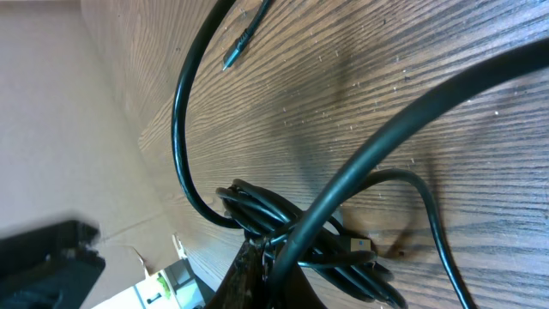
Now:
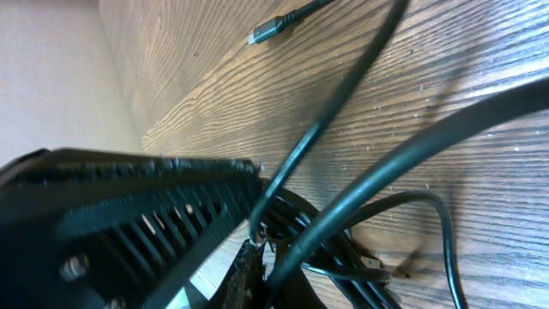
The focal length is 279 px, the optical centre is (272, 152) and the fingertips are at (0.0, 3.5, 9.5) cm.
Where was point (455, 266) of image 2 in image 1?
[445, 239]
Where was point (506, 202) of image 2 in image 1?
[490, 169]
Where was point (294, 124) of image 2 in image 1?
[278, 109]
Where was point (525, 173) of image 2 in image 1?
[507, 137]
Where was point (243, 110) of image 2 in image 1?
[228, 101]
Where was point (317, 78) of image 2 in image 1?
[295, 60]
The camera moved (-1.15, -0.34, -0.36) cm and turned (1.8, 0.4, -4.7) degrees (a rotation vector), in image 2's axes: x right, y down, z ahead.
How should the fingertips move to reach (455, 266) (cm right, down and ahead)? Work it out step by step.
Same point in image 1: (445, 239)
Lens distortion: small
Without the rotation = (445, 239) rotated by (-1.8, -0.4, 4.7) degrees = (436, 262)
Parallax in x = 436 - 455 = -19 px
Pixels from centre = 436 - 272 = 164 px
Depth = (focal length * move right - pixels from centre * move ahead) / parallax = (279 * (-1.15) - 164 * (-0.36)) / (-19) = (-320.85 - (-59.04)) / (-19) = -261.81 / (-19) = 13.8 cm
Right of the camera ≈ 9.2 cm
Down from the camera ≈ 5.7 cm
Offset = (right, down, depth) - fingertips = (9.2, 5.7, 13.8) - (0.0, 3.5, 9.5) = (9.2, 2.2, 4.3) cm
Between the fingers? no
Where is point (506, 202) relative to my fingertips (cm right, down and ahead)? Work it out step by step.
Same point in image 1: (490, 169)
Lens distortion: small
Without the rotation = (490, 169) rotated by (-1.8, -0.4, 4.7) degrees = (485, 195)
Parallax in x = 485 - 506 = -21 px
Pixels from centre = 485 - 272 = 213 px
Depth = (focal length * move right - pixels from centre * move ahead) / parallax = (279 * (-1.15) - 213 * (-0.36)) / (-21) = (-320.85 - (-76.68)) / (-21) = -244.17 / (-21) = 11.6 cm
Right of the camera ≈ 9.9 cm
Down from the camera ≈ 2.1 cm
Offset = (right, down, depth) - fingertips = (9.9, 2.1, 11.6) - (0.0, 3.5, 9.5) = (9.9, -1.4, 2.1) cm
Between the fingers? no
